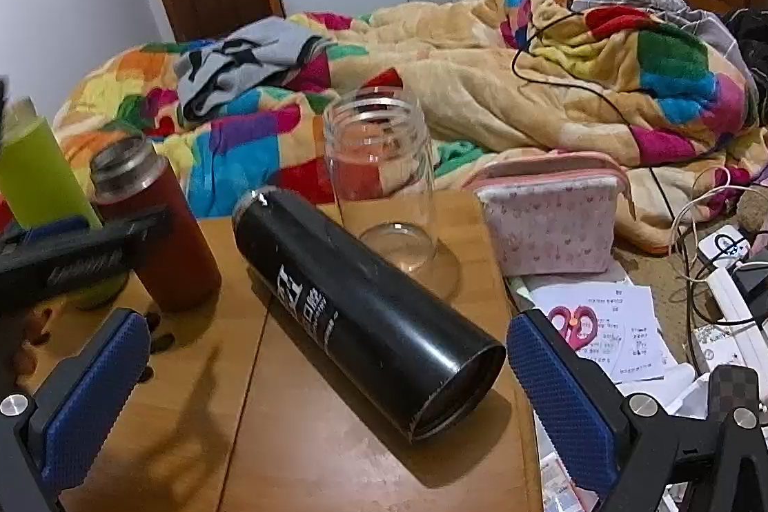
- Which way does the pink pouch slide in the picture if it's pulled away from the black flask, right or left?
= right
- In 'the black flask is ___ the camera than the pink pouch', which phrase, farther from or closer to, would make the sentence right?
= closer to
- If the pink pouch should be pushed away from the black flask, do the fingers go on its right or left side in the camera image?
= left
- With image rows numbered from the top starting at zero, is the row number of the black flask smaller than that of the pink pouch?
= no
